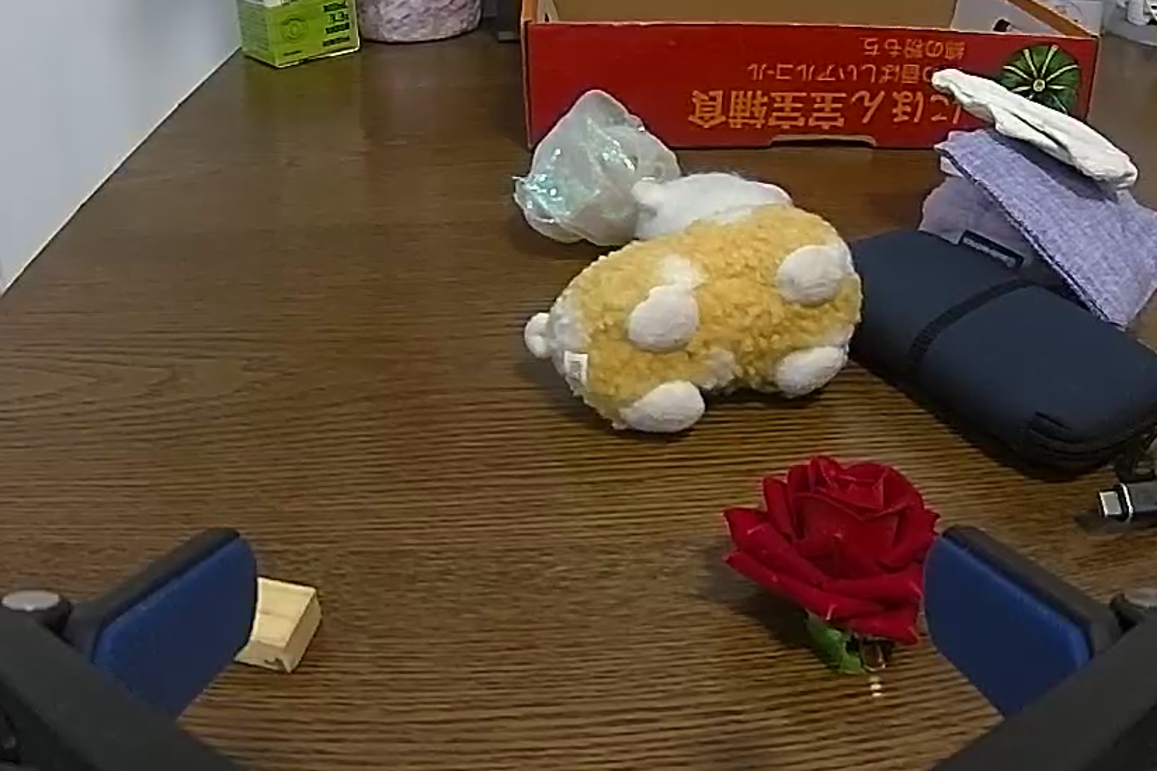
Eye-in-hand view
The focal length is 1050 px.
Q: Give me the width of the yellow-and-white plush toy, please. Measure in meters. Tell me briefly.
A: Around 0.077 m, I'd say.
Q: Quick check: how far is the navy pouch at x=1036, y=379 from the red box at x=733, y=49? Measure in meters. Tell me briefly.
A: 0.284 m or so.
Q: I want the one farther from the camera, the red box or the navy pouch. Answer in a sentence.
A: The red box sits farther back.
